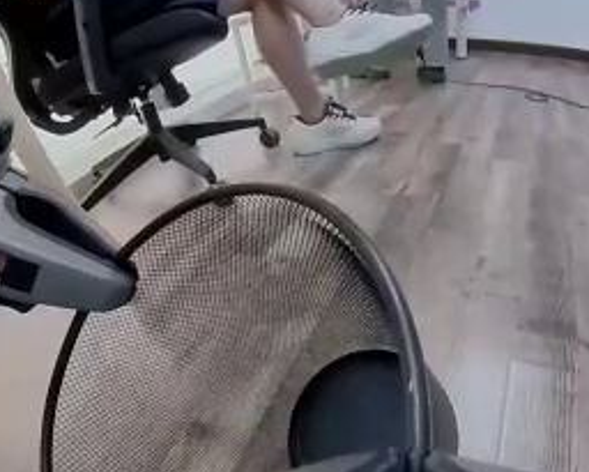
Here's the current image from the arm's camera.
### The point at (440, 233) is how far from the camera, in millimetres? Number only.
641

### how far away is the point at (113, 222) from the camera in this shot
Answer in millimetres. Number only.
1055

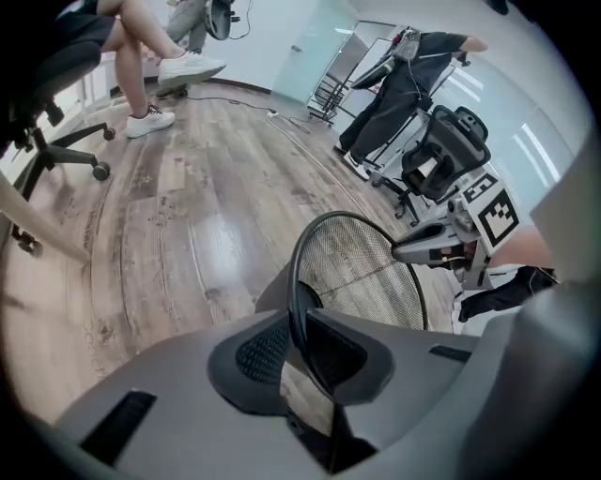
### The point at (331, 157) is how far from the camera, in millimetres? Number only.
1125

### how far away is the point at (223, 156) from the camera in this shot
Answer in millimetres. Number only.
528

